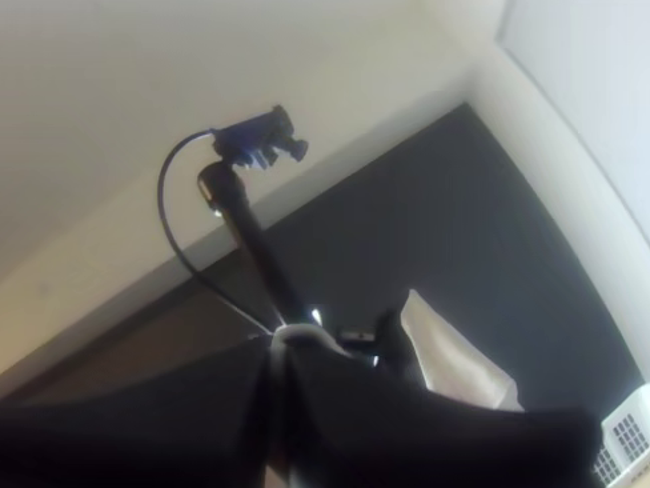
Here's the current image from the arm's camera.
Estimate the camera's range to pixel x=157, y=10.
1.12 metres
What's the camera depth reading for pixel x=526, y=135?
1.66 metres
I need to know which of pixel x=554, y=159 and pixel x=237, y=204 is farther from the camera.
pixel x=554, y=159
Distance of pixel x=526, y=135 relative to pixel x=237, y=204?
1.63 metres
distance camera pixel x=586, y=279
1.79 metres
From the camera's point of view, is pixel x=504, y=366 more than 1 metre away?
yep
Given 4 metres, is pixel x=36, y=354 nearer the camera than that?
yep
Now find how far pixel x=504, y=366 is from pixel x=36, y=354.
2.02 metres
